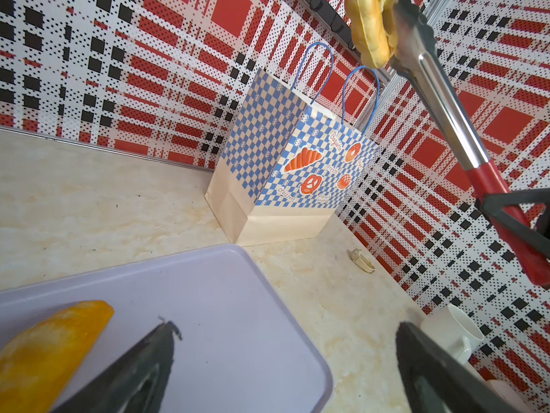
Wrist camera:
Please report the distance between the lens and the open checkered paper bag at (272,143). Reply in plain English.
38.5cm, roughly.
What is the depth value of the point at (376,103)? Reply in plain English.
About 79.3cm.
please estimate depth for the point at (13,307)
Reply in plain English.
Estimated at 23.6cm.
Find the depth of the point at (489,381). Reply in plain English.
It's roughly 48.8cm from the lens.
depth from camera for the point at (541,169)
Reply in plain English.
51.5cm from the camera.
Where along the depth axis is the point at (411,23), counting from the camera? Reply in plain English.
The camera is 21.1cm from the point at (411,23).
